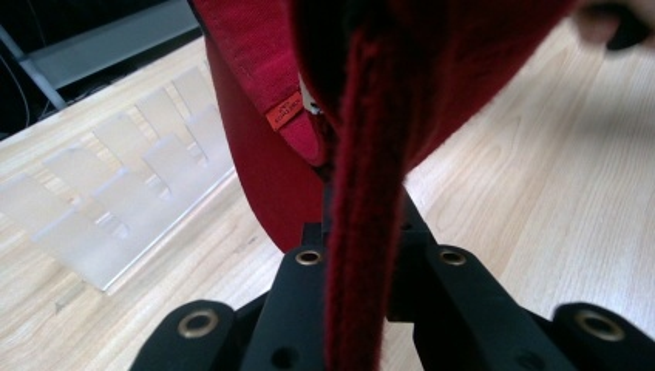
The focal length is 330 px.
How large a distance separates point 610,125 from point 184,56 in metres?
0.513

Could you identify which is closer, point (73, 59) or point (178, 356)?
point (178, 356)

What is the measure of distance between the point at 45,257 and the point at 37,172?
0.125 meters

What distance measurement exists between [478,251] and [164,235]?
0.764 feet

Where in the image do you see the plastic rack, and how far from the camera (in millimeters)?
(116, 209), 224 millimeters

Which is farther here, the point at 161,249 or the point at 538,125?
the point at 538,125

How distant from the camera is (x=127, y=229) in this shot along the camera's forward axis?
236 millimetres

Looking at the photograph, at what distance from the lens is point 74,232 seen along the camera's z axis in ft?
0.678

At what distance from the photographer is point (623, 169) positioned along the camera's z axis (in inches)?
10.03

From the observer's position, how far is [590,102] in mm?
311

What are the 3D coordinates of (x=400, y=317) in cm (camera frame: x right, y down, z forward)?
(1.7, 3.1, 7.8)

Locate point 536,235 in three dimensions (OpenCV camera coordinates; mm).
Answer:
(142, 33, 226)

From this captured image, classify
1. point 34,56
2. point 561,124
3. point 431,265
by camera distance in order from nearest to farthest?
1. point 431,265
2. point 561,124
3. point 34,56

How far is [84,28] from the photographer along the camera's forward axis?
1558 millimetres

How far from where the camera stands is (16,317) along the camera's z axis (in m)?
0.227

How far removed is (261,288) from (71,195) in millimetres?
165

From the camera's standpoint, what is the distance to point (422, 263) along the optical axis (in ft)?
0.245

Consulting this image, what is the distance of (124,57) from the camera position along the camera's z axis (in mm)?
1589
